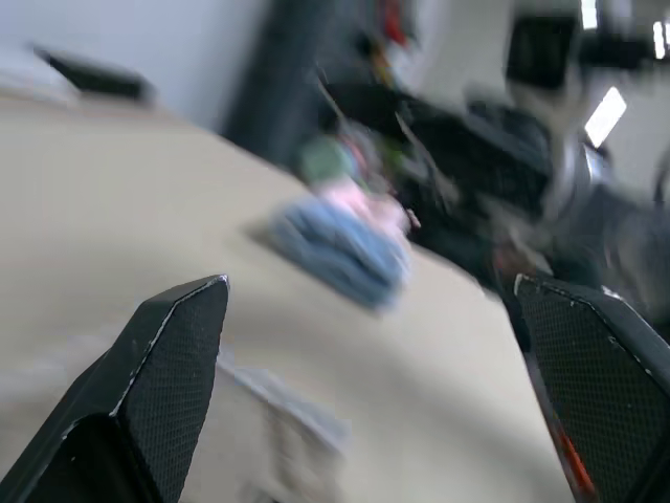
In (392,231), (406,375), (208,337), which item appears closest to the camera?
(208,337)

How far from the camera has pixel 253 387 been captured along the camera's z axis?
0.745ft

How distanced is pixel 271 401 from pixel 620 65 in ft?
0.777

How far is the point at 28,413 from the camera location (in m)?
0.156

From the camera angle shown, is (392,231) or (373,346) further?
(392,231)

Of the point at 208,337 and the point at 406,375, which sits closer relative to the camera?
the point at 208,337

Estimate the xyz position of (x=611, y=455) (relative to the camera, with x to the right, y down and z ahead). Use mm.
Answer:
(46, 33, 67)

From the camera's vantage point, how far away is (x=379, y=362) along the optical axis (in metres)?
0.318

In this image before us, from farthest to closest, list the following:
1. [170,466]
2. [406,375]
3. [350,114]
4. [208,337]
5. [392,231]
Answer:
[392,231], [406,375], [350,114], [208,337], [170,466]

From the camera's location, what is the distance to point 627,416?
6.4 cm

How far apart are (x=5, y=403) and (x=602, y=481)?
194 mm

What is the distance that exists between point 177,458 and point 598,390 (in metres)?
0.074

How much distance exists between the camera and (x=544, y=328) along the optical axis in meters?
0.089

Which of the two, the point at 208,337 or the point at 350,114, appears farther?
the point at 350,114

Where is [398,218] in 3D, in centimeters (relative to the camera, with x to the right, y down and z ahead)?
(9.5, -5.4, 60.8)

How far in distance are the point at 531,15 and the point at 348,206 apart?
1.231ft

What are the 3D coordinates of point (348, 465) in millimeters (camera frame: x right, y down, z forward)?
(7, 109, 209)

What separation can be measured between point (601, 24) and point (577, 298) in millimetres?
164

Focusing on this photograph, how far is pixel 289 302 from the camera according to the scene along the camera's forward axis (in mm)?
338

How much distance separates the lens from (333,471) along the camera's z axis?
0.665 feet

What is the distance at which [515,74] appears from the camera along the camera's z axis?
0.207 metres

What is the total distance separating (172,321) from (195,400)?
0.71 inches

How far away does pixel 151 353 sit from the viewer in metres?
0.065
